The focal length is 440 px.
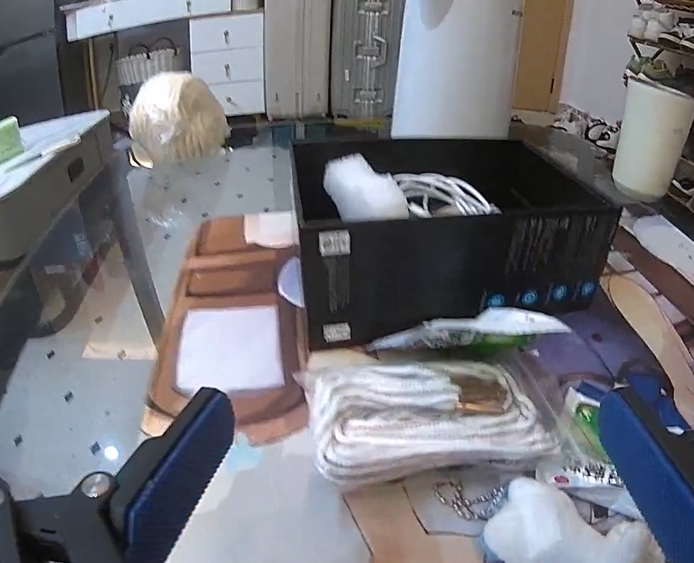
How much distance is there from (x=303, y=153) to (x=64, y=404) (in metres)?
0.209

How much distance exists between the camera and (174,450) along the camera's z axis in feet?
0.273

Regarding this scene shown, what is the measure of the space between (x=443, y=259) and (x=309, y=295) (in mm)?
65

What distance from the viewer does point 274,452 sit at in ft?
0.572

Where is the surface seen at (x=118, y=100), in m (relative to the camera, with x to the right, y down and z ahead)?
(-1.252, -0.919, 1.941)

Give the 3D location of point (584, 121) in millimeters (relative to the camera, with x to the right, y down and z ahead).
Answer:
(1190, -824, 1876)

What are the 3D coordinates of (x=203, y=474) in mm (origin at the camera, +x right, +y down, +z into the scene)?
(-35, 45, 93)

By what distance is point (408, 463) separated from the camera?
14.7 cm

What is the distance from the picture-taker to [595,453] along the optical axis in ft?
0.508

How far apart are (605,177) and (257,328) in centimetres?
43.8

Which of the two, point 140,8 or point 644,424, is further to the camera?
point 140,8

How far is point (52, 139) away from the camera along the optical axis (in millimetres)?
886

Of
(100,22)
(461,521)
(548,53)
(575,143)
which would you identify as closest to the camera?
(461,521)

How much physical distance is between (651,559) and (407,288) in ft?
0.528

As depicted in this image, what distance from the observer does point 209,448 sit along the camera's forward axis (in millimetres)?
97

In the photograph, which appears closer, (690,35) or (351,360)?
(351,360)

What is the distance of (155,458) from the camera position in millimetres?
80

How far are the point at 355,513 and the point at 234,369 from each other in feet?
0.315

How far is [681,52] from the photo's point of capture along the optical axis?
1113mm

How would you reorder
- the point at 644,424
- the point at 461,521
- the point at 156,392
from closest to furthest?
the point at 644,424 → the point at 461,521 → the point at 156,392

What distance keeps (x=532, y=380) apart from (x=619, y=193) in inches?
13.26

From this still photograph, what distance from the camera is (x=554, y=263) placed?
0.218 metres
